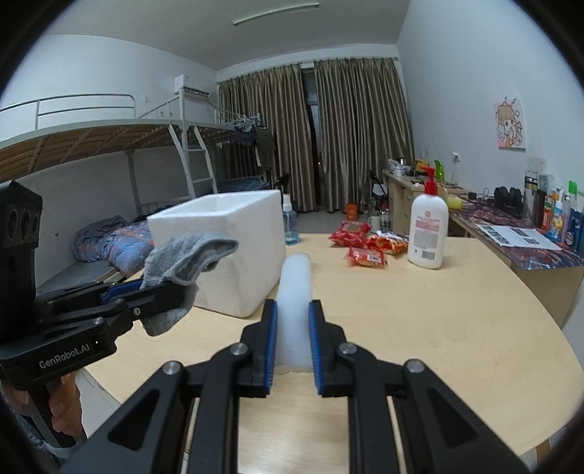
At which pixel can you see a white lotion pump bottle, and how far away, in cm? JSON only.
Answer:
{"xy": [427, 233], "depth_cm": 36.9}

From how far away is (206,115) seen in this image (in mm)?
3268

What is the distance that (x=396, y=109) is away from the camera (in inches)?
109.14

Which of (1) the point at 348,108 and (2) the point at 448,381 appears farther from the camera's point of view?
(1) the point at 348,108

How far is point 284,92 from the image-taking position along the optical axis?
3.138 meters

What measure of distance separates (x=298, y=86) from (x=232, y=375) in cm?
407.3

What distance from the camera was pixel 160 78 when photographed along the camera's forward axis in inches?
82.27

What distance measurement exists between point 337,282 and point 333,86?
371.1cm

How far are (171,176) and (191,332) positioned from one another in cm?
310.9

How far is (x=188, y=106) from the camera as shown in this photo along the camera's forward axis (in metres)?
2.789

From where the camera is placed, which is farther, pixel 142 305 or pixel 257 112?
pixel 257 112

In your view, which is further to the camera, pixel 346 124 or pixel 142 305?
pixel 346 124

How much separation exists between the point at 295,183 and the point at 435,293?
141.58 inches

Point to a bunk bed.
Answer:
(76, 141)

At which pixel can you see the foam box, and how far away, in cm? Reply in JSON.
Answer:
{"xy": [250, 261], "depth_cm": 31.6}

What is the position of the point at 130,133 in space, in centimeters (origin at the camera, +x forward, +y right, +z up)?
(137.0, -141.0, 100.2)

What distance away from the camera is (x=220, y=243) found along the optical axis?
16.8 cm

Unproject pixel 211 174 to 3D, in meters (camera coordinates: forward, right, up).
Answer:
(2.048, -0.801, 0.737)

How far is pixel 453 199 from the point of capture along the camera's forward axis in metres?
0.776

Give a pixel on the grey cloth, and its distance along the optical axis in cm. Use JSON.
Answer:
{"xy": [186, 259], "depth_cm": 14.2}

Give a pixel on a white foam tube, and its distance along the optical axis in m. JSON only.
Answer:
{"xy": [294, 292], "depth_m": 0.133}

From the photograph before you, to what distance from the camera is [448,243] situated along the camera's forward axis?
49.1 cm
